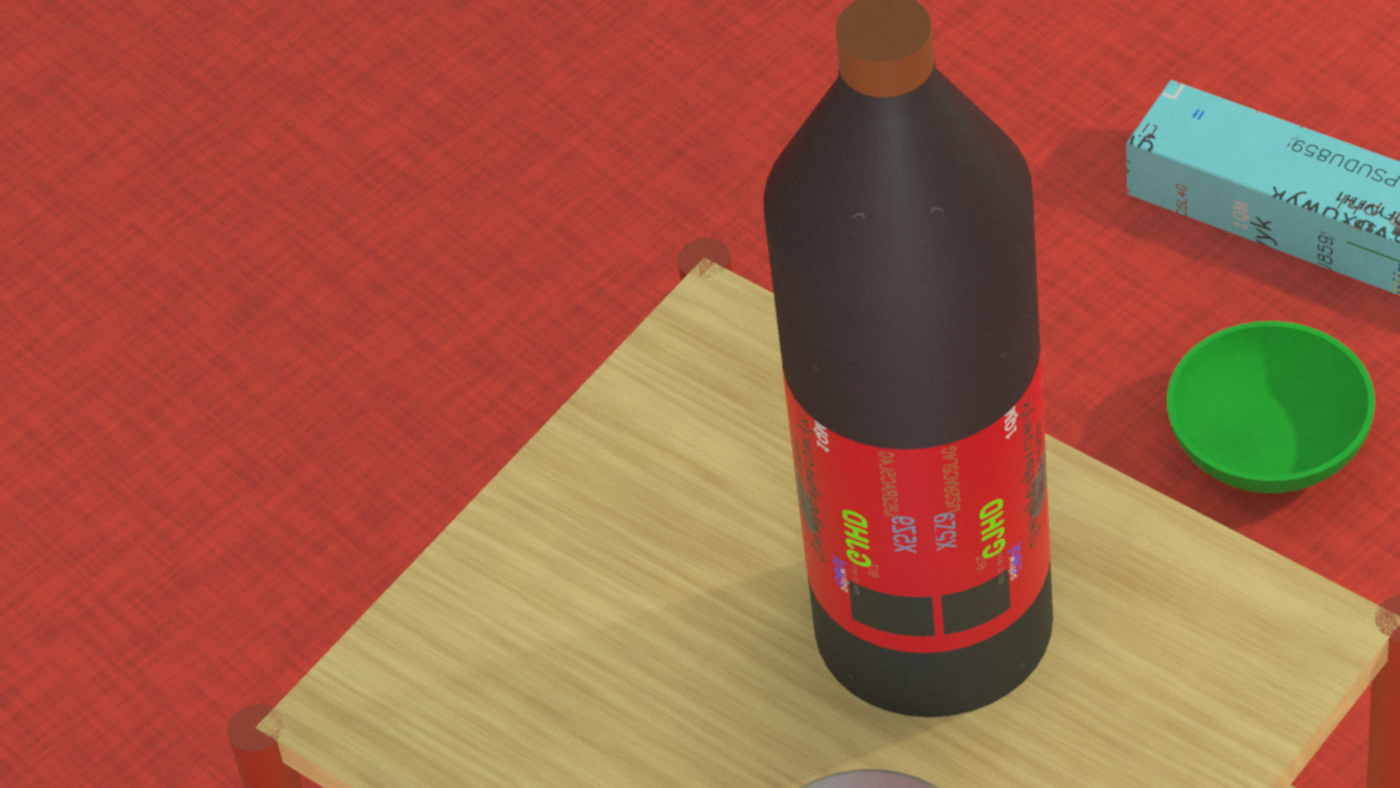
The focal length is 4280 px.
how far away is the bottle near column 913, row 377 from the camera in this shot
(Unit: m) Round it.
approx. 1.4 metres

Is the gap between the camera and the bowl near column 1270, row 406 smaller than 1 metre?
no

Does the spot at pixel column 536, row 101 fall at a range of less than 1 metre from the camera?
no

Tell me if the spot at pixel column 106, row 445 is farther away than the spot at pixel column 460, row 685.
yes

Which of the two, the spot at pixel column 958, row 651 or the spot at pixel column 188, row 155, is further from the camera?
the spot at pixel column 188, row 155

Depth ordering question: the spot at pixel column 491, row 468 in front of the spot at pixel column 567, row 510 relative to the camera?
no

